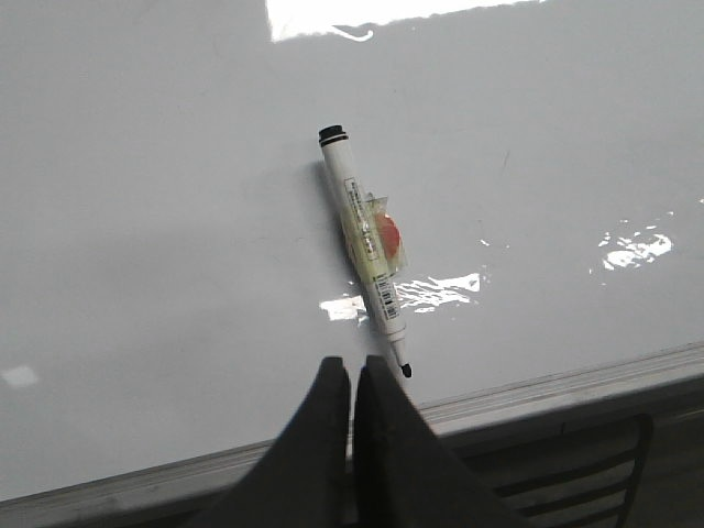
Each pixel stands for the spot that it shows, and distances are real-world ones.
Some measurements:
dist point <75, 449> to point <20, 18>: 22.8 centimeters
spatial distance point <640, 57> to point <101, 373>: 35.6 centimeters
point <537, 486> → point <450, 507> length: 41.7 centimeters
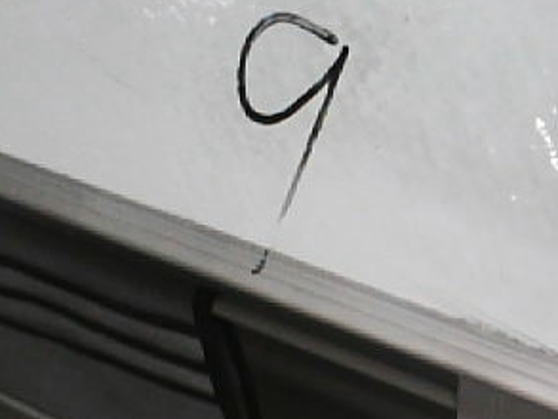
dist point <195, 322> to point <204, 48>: 20.2 centimeters
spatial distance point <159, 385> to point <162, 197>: 25.6 centimeters
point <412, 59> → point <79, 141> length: 15.8 centimeters
